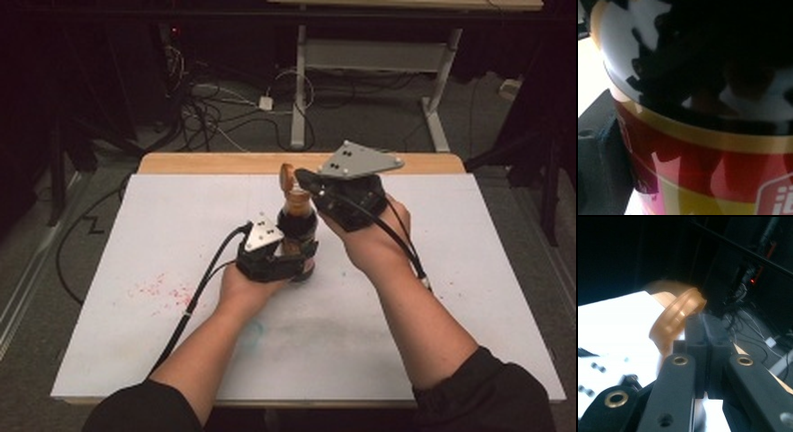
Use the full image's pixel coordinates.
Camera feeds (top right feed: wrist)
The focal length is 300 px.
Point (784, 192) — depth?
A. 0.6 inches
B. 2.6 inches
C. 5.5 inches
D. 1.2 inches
B
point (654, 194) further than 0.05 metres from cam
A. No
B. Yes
B
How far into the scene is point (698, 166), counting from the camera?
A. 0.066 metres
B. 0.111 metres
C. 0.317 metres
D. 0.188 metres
A
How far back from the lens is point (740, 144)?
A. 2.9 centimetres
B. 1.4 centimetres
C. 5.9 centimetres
C
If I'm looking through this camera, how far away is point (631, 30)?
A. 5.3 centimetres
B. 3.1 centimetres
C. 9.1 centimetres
A
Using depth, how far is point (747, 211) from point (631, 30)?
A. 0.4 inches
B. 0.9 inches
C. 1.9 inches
C
